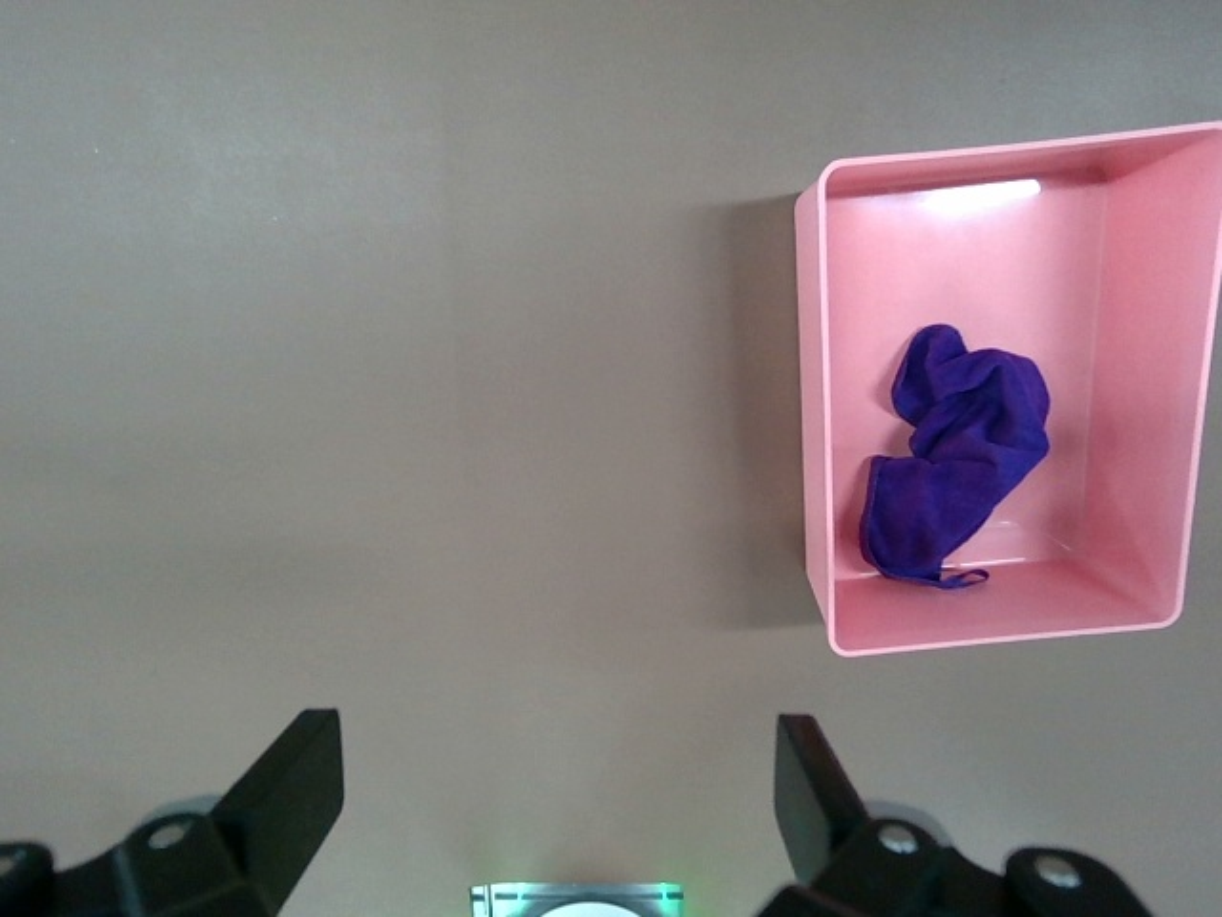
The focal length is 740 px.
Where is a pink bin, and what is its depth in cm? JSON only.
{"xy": [821, 384], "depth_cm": 46.8}
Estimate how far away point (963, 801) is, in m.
0.660
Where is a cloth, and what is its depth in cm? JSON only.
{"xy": [953, 449], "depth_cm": 52.6}
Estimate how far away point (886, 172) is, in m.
0.469
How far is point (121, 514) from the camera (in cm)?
58.7
